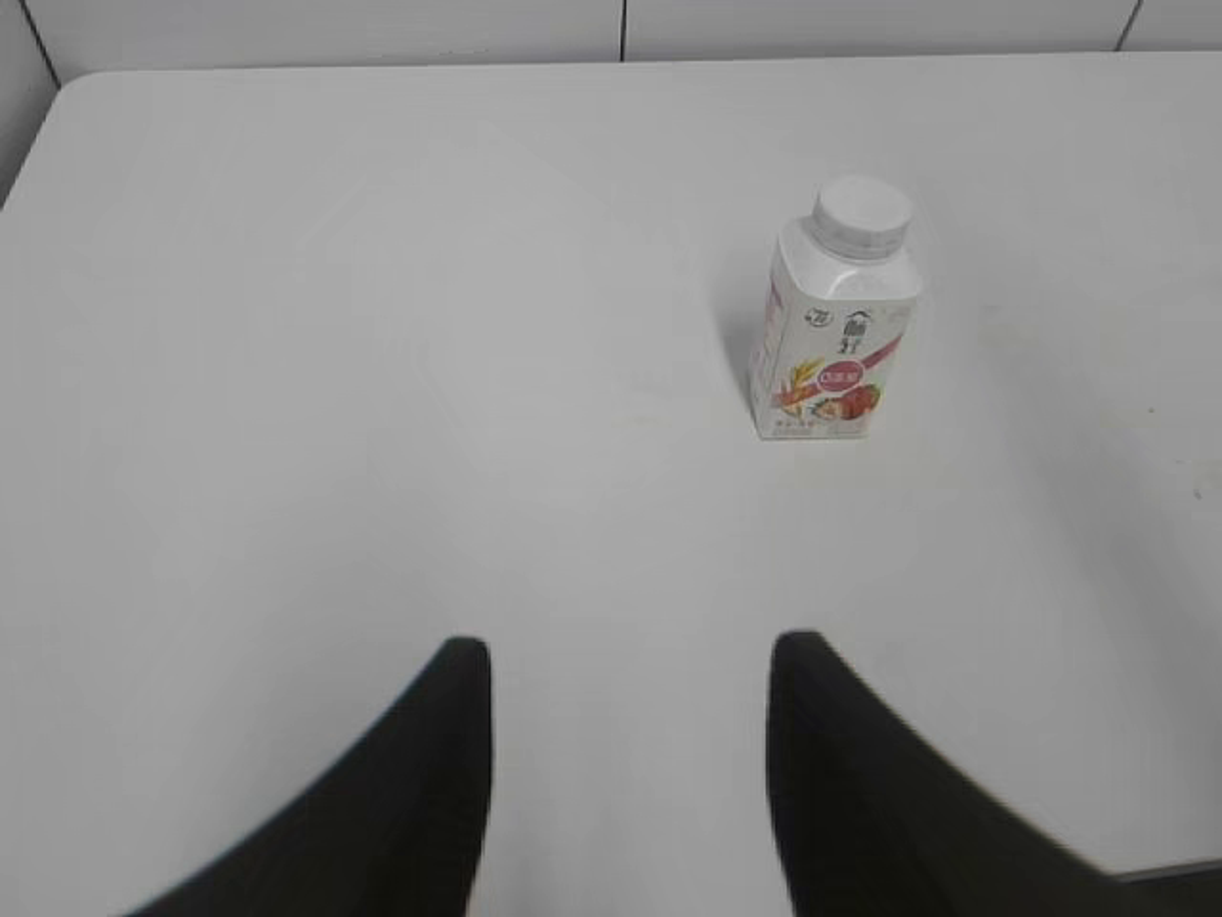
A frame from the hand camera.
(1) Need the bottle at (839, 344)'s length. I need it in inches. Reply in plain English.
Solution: Judging from the image, the bottle at (839, 344) is about 5.0 inches long.
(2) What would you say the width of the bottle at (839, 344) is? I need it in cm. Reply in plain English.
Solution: The width of the bottle at (839, 344) is 6.2 centimetres.
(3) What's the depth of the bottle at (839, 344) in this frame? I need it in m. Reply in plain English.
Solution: From the viewpoint of this photo, the bottle at (839, 344) is 0.409 metres away.
